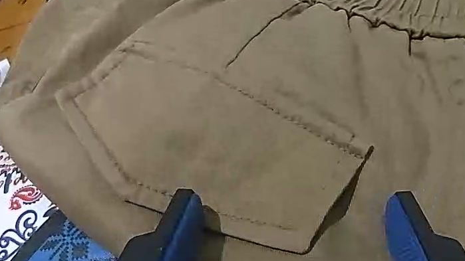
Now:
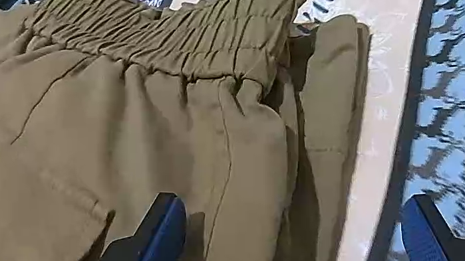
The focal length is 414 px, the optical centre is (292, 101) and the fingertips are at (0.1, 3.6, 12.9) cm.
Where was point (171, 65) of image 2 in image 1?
[397, 21]
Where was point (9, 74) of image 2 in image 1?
[201, 8]
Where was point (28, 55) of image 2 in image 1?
out of view
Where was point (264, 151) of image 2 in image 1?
out of view
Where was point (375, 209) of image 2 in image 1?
out of view
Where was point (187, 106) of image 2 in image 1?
[415, 58]
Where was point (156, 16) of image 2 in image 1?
out of view
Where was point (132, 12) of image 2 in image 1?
out of view
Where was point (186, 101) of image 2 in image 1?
[412, 54]
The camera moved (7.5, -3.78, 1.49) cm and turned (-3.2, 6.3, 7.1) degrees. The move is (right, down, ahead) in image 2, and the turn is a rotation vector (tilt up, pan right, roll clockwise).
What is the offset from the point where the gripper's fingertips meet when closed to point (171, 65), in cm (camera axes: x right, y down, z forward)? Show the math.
Match in image 1: (397, 21)
Lens distortion: small
With the camera's turn undone = (397, 21) rotated by (3.2, -6.3, -7.1) degrees = (339, -11)
Disparity in x = 339 − 171 = 168 px
Pixels from centre = 339 − 292 = 47 px
Depth = (focal length × move right − pixels from centre × move ahead) ÷ disparity = (414 × 7.5 − 47 × 1.49) ÷ 168 = (3105 − 70.03) ÷ 168 = 3034.97 ÷ 168 = 18.1 cm
Right of the camera = (x − centre x) × depth ÷ focal length = (171 − 292) × 18.1 ÷ 414 = -5.3 cm
Down from the camera = (y − centre y) × depth ÷ focal length = (65 − 101) × 18.1 ÷ 414 = -1.6 cm
From the fingertips = (right, down, depth) − fingertips = (-5.3, -1.6, 18.1) − (0.1, 3.6, 12.9) = (-5.4, -5.2, 5.2) cm
Is that point where the fingertips would close? no
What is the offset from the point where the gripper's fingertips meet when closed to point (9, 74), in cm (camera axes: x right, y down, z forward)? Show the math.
Match in image 1: (201, 8)
Lens distortion: too large to triangulate
Estimated depth ≈ 16.9 cm
Right of the camera ≈ -14.0 cm
Down from the camera ≈ -1.3 cm
From the fingertips = (right, down, depth) − fingertips = (-14.0, -1.3, 16.9) − (0.1, 3.6, 12.9) = (-14.1, -4.9, 4.0) cm
Is that point where the fingertips would close? no
